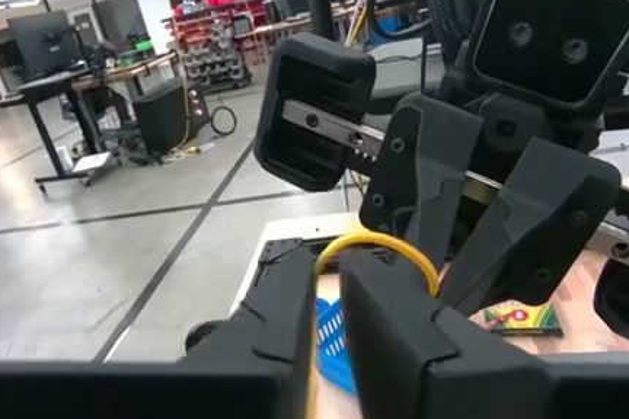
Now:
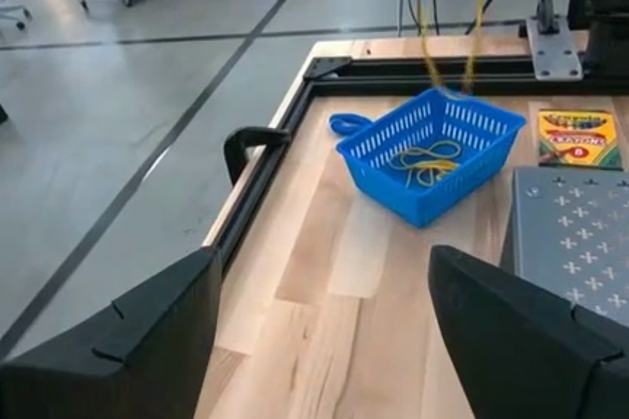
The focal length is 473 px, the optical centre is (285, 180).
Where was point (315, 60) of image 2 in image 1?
[268, 243]
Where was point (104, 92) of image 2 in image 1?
[59, 274]
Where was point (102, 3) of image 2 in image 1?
[60, 185]
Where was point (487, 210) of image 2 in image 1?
hidden
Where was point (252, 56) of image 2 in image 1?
[210, 224]
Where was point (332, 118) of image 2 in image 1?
hidden
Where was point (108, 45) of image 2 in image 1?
[65, 226]
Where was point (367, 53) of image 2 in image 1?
[316, 231]
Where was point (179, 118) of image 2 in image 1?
[139, 294]
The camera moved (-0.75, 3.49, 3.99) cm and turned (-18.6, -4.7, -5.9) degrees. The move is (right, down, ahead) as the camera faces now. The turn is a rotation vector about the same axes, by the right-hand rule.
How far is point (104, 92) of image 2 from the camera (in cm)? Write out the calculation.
Same point in image 1: (59, 274)
Lens distortion: small
With the camera's turn undone = (59, 274) rotated by (18.6, 4.7, 5.9) degrees = (106, 98)
Shift in y = 98 - 92 = 6 px, too small to triangulate
Depth ≈ 284.5 cm
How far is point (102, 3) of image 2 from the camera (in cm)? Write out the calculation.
Same point in image 1: (60, 185)
Lens distortion: small
With the camera's turn undone = (60, 185) rotated by (18.6, 4.7, 5.9) degrees = (103, 7)
Shift in y = 7 - 3 = 4 px, too small to triangulate
Depth ≈ 421.5 cm
